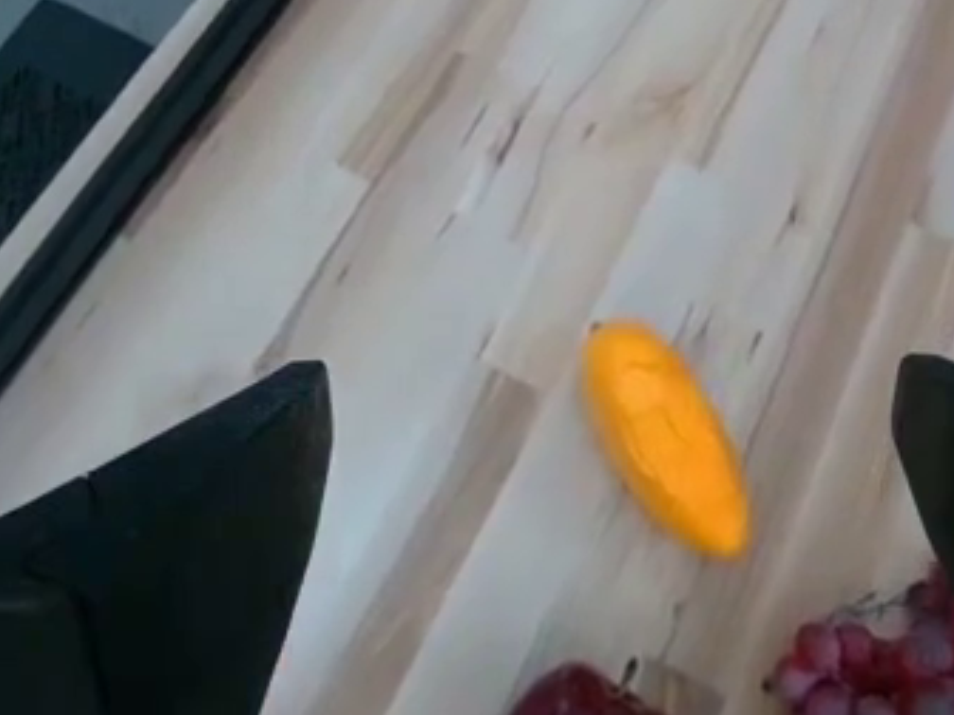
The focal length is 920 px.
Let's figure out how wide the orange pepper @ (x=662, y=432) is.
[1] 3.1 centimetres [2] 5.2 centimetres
2
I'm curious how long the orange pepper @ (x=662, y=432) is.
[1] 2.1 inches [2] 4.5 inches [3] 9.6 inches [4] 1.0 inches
2
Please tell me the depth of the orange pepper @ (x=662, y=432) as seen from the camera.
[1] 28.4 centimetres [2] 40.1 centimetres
2
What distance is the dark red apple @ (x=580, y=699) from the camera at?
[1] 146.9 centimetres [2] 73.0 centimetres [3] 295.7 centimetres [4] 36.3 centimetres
4
